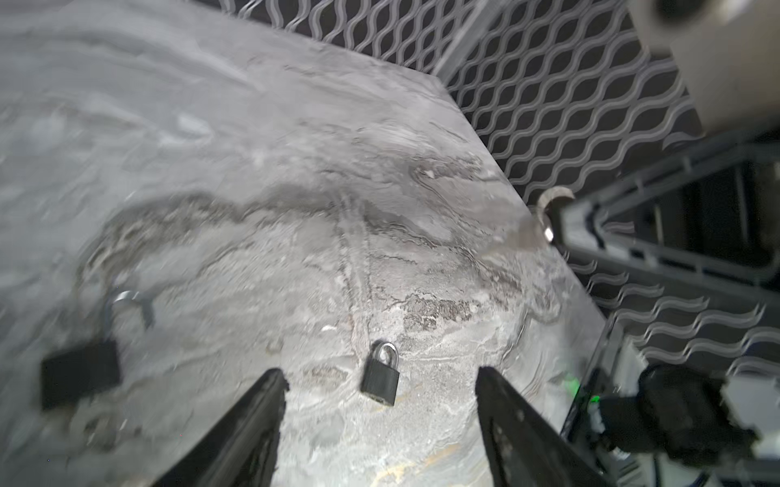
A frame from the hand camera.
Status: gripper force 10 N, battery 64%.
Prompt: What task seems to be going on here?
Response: Picking up a padlock

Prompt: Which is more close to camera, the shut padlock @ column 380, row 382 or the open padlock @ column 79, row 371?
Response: The open padlock

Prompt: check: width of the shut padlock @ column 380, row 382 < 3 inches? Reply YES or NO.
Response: YES

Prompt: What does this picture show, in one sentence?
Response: A gripper's dark fingers reach over a grey, marbled surface with two padlocks on it, beside a metal mesh barrier and some blurry equipment.

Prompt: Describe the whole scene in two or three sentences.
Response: A grey and white stone-patterned surface holds two dark padlocks, and two black gripper fingers come in from the bottom edge. A wavy metal mesh runs along the back and right side. Blurry equipment with a small green light is on the right.

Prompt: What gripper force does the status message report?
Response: The gripper force is reported as 10 N.

